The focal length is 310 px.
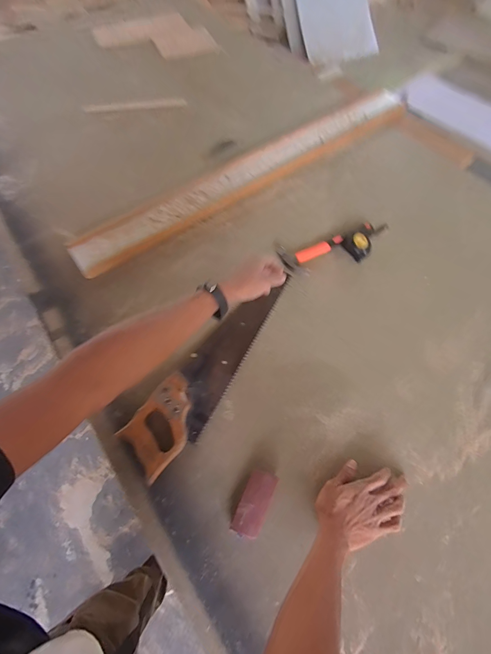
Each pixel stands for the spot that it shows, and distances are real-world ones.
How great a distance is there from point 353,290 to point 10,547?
1.528 meters

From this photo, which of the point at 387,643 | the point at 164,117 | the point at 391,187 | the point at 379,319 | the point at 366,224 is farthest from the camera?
the point at 164,117

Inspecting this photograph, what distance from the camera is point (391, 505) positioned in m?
0.527

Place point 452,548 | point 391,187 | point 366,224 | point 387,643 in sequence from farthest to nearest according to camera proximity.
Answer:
point 391,187, point 366,224, point 452,548, point 387,643

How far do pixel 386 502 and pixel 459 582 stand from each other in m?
0.169

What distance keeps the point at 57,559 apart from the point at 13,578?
157 mm

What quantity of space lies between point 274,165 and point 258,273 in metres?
0.578

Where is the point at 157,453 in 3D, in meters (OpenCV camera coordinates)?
(-0.161, 0.232, 0.571)

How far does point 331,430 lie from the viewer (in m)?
0.614

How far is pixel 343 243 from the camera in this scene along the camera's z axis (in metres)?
0.806

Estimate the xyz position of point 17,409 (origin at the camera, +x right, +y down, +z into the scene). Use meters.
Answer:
(-0.216, 0.078, 0.295)

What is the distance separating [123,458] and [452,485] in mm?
621

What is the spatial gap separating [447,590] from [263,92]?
1.462 m

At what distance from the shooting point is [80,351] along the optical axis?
0.350 metres

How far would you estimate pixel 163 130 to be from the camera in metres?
1.024

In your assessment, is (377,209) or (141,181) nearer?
(377,209)

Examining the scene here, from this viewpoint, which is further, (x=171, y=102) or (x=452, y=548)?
(x=171, y=102)

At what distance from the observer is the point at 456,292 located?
30.08 inches

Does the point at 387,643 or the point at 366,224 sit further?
the point at 366,224

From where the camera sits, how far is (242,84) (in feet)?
3.729

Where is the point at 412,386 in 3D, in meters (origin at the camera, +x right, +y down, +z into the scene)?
(0.361, 0.128, 0.673)

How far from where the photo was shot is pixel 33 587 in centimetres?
112.4

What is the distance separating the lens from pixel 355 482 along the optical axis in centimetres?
54.2
